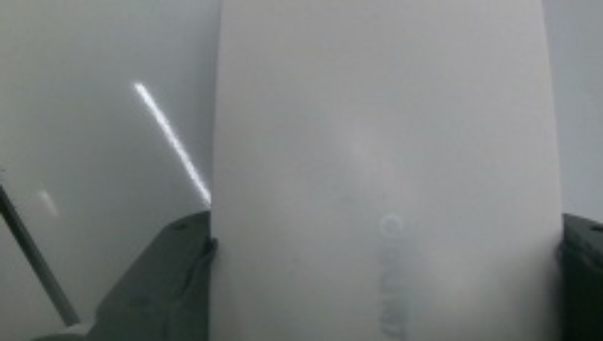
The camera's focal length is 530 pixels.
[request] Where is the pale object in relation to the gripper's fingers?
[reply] The pale object is between the two dark gripper fingers.
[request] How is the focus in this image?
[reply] Soft and somewhat blurry
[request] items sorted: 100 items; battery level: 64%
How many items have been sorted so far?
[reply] So far, 100 items have been sorted.
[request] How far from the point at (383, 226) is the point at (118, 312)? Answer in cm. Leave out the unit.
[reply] 4.3
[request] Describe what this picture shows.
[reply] A plain, pale flat-sided object with faint lettering fills the middle of the view between two dark gripper fingers, with a shiny light grey surface behind it.
